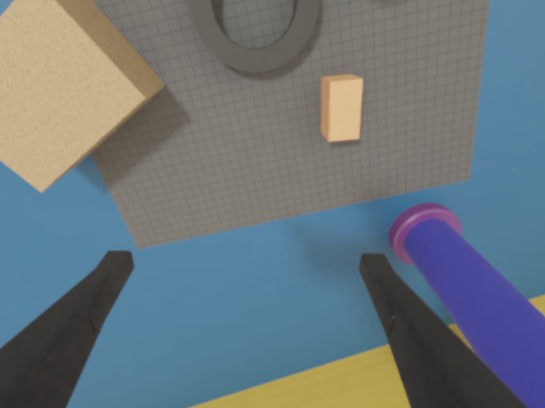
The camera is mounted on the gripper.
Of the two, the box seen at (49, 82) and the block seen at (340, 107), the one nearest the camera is the box.
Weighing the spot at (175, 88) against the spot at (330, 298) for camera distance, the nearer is the spot at (175, 88).
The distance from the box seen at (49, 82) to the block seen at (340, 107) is 0.25 meters.
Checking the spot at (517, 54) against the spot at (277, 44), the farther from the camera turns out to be the spot at (517, 54).
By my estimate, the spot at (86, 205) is 0.39 meters from the camera.
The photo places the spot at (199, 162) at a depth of 0.37 meters.
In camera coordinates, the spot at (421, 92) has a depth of 0.36 meters.
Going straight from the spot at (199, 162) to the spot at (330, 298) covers 0.29 meters.
